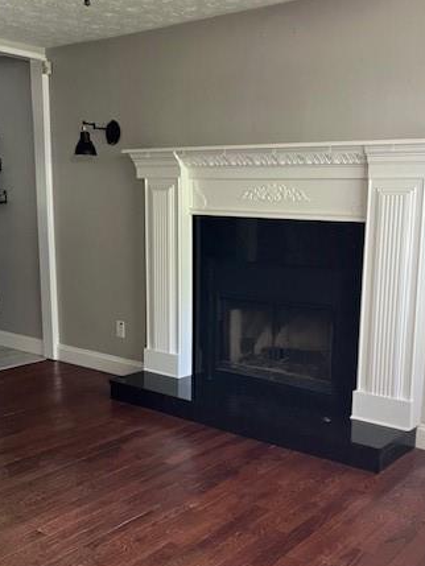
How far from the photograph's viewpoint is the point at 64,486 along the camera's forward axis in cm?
297

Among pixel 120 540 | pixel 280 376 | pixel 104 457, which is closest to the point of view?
pixel 120 540

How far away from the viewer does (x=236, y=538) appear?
2473mm

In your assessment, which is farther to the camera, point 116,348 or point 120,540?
point 116,348

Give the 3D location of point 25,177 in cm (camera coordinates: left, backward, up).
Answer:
(151, -541, 85)

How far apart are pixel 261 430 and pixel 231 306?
97 cm

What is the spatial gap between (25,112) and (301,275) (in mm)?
2847

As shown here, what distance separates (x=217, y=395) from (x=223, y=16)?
7.42 feet

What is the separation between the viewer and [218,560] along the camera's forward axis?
7.64ft

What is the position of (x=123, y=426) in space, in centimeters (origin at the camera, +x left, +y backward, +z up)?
(52, -373, -84)

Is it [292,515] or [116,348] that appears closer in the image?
[292,515]

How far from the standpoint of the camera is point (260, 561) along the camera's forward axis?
7.60 feet

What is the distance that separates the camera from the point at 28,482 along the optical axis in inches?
119

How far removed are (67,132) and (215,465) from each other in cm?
293

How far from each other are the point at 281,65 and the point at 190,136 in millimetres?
776

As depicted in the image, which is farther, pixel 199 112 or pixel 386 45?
pixel 199 112

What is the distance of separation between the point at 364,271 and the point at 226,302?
1.09 m

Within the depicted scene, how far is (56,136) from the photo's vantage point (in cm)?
507

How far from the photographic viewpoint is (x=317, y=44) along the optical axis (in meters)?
3.57

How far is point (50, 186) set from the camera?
16.9ft

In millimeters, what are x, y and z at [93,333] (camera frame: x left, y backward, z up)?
(923, -5033, -393)

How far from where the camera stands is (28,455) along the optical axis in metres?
3.34

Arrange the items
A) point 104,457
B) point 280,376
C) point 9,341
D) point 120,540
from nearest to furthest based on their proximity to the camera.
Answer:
point 120,540 < point 104,457 < point 280,376 < point 9,341
